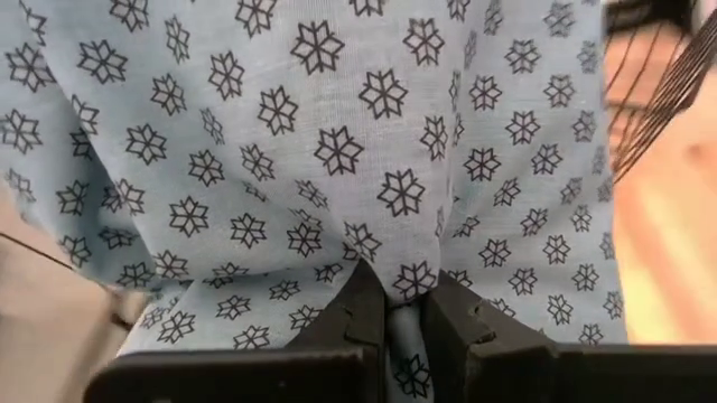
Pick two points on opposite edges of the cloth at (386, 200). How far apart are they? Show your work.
Real size ≈ 18.5 cm
Endpoints: (17, 200), (611, 200)
Apparent size = 611 - 17 = 594 px
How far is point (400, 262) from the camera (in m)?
0.084
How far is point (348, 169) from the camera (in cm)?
8.0
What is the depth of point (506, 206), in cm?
11.7
